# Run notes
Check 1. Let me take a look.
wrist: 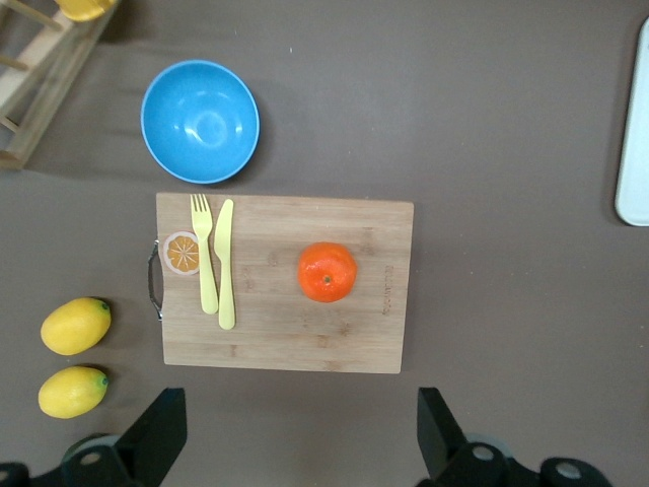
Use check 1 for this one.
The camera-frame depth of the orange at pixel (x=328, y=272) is 460 mm.
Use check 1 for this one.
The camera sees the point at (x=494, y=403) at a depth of 568 mm.
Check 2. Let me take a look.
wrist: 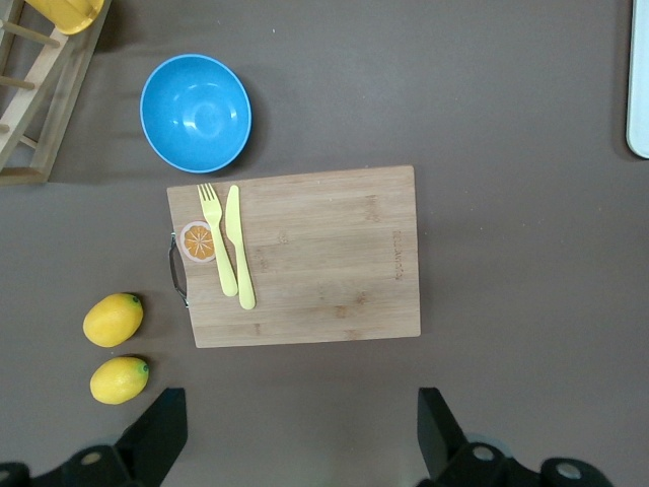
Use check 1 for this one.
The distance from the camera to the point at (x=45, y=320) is 550 mm.
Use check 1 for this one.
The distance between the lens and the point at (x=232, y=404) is 571 mm.
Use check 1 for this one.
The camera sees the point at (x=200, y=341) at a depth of 538 mm.
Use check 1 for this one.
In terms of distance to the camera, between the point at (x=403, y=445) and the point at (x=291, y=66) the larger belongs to the point at (x=403, y=445).
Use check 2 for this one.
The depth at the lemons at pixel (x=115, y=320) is 543 mm.
